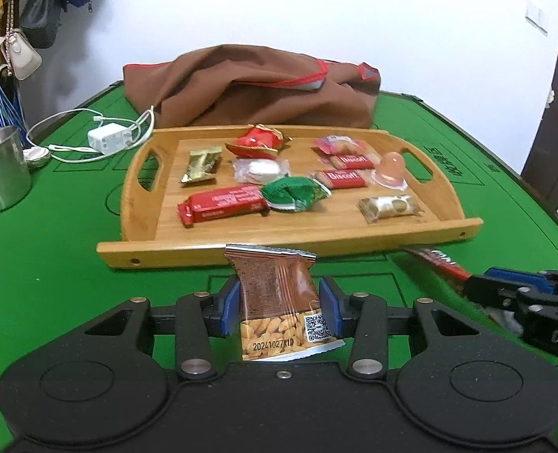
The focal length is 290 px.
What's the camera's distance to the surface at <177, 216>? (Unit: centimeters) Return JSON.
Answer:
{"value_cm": 26.5}
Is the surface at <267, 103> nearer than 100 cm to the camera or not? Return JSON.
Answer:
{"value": true}
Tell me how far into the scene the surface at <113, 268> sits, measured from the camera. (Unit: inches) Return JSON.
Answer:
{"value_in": 8.6}
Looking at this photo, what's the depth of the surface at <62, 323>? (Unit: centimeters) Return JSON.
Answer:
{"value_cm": 17.0}
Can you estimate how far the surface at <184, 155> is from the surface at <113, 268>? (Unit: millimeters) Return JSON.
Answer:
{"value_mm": 191}
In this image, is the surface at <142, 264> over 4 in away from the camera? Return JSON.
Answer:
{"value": true}
